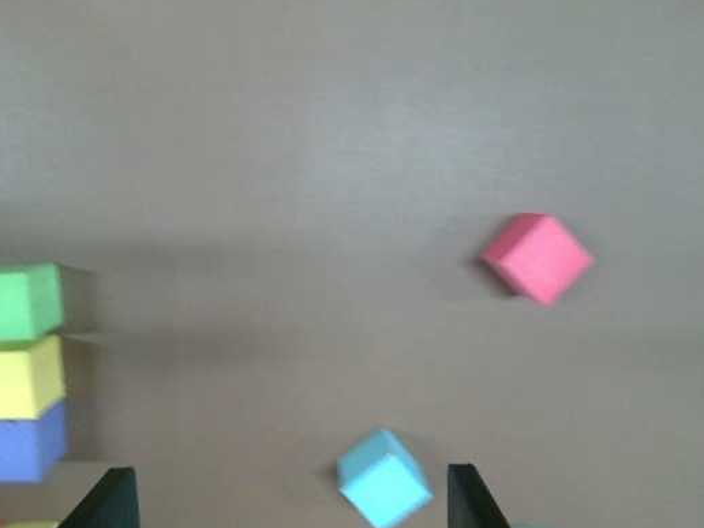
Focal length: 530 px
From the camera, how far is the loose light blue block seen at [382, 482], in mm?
Roughly 488 mm.
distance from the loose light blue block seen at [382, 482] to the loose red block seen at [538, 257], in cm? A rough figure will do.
Somewhere around 25 cm.
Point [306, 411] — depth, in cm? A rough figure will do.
Depth: 54 cm.
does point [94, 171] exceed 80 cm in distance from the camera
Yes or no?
No.
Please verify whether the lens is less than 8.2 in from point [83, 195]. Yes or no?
No.
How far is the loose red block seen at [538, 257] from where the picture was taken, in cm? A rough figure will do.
Close to 47 cm.
